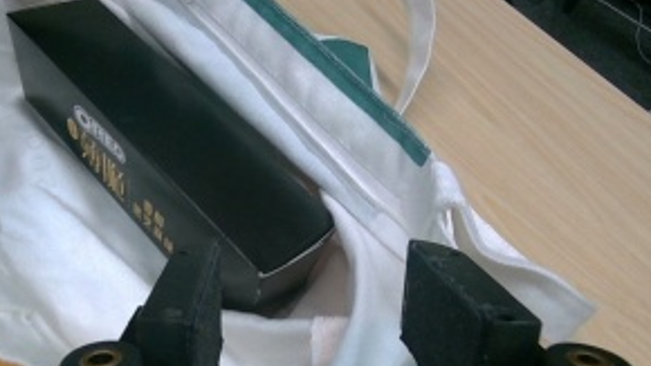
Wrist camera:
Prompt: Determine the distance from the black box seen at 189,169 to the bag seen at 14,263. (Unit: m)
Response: About 0.082 metres.

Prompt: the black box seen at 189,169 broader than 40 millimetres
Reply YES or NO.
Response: YES.

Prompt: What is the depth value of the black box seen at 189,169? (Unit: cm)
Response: About 20.7 centimetres.

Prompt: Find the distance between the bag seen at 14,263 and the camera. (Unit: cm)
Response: About 20.0 centimetres.

